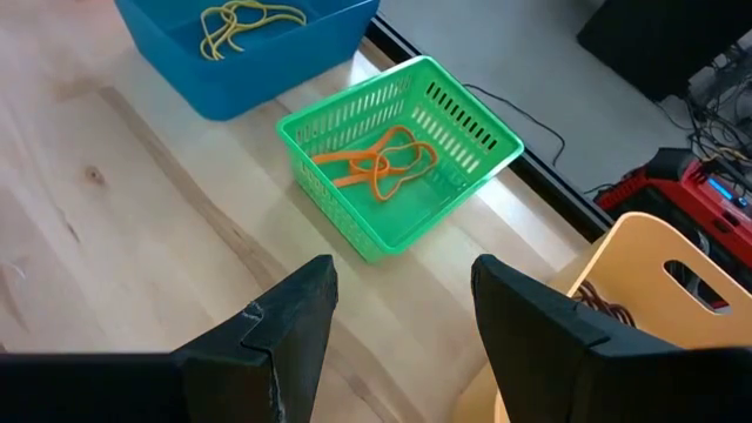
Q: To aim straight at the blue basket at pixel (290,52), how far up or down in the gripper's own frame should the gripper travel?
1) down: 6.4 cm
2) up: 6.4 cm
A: 2
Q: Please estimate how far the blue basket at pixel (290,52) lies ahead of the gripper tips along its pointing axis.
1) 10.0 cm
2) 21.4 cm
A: 2
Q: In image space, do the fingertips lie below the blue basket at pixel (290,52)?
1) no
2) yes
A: 2
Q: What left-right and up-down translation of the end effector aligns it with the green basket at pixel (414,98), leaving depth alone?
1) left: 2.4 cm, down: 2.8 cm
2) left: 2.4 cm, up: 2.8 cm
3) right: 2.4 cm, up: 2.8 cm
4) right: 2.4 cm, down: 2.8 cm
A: 3
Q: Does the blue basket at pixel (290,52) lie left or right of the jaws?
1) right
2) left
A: 2
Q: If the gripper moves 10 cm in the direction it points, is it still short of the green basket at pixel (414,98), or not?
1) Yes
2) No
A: 1
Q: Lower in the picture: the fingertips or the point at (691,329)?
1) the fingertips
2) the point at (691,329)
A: 2
